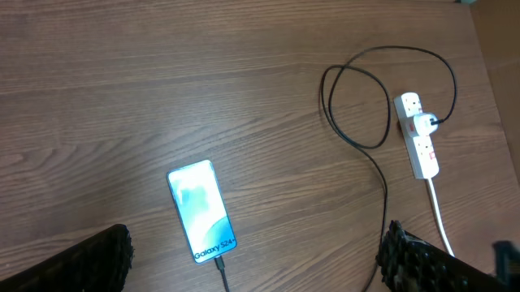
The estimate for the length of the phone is 15.7 cm.
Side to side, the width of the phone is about 7.3 cm.
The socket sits 62.0 cm from the camera.
